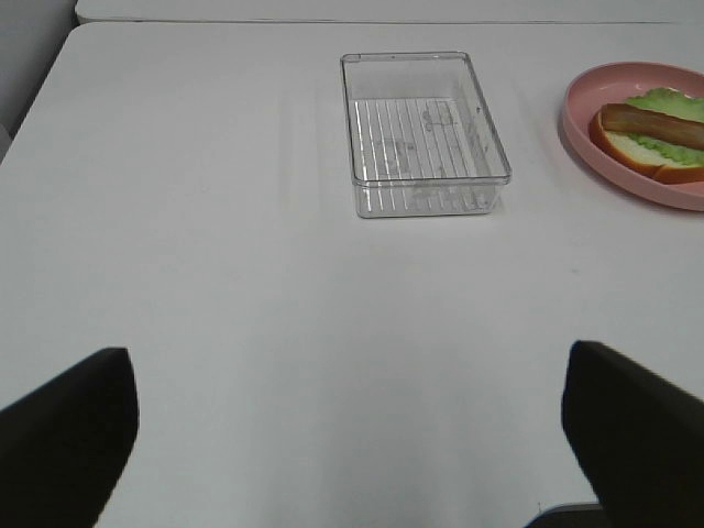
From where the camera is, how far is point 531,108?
1.933 feet

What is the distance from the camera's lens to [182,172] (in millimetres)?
509

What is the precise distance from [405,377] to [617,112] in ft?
1.155

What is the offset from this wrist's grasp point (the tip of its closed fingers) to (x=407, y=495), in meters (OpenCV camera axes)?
(0.035, 0.124, 0.212)

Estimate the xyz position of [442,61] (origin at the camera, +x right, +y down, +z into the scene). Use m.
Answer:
(0.096, -0.186, 0.566)

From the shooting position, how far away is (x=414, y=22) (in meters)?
0.696

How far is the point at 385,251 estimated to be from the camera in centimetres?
45.7

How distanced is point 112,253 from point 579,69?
542 millimetres

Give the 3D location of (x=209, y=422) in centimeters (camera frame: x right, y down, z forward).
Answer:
(-9.2, 12.0, 35.8)

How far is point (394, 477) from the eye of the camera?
33.9 cm

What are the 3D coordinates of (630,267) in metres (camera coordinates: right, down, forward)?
(0.233, 0.023, 0.454)

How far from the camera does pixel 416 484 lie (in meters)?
0.337

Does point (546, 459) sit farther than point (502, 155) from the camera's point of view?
No

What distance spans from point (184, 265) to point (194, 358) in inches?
3.36

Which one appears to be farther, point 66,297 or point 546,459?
point 66,297

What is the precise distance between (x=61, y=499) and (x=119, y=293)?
1.160 feet

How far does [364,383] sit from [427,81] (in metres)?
0.346

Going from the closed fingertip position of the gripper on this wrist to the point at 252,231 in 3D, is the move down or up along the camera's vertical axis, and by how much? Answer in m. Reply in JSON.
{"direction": "up", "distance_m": 0.039}

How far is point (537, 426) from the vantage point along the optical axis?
364mm

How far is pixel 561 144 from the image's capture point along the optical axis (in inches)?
21.76

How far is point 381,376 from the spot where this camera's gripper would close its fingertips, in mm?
270

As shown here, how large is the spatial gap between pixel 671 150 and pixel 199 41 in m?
0.523

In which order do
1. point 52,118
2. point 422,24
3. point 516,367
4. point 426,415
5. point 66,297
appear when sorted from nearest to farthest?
point 426,415 < point 516,367 < point 66,297 < point 52,118 < point 422,24

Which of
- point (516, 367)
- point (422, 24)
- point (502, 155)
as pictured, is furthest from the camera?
point (422, 24)

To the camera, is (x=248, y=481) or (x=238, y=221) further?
(x=238, y=221)

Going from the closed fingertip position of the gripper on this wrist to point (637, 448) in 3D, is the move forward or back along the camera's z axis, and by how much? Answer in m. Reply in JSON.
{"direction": "back", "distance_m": 0.025}

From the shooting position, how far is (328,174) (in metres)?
0.515
